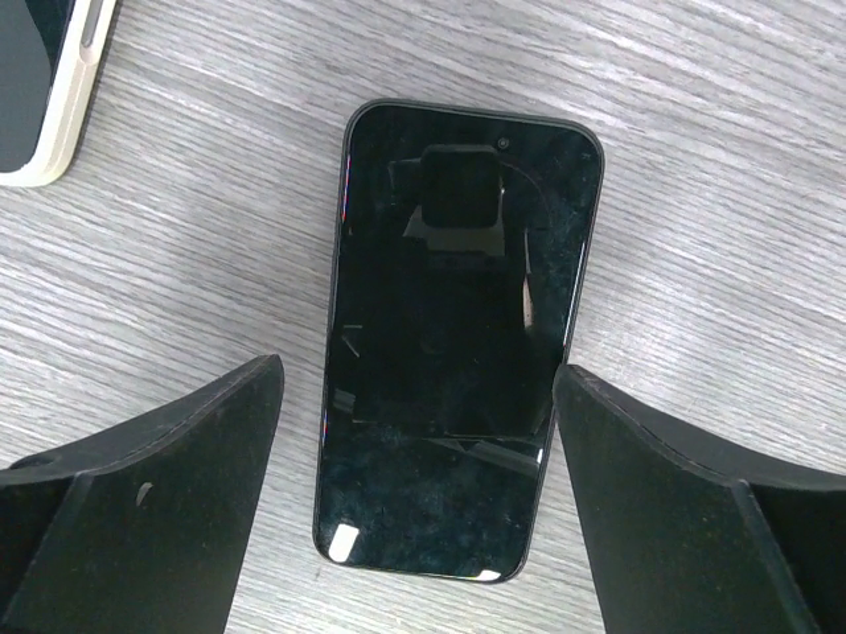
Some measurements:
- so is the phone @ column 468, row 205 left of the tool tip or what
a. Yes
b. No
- b
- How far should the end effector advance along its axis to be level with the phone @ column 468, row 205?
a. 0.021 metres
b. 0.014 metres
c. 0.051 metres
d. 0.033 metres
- d
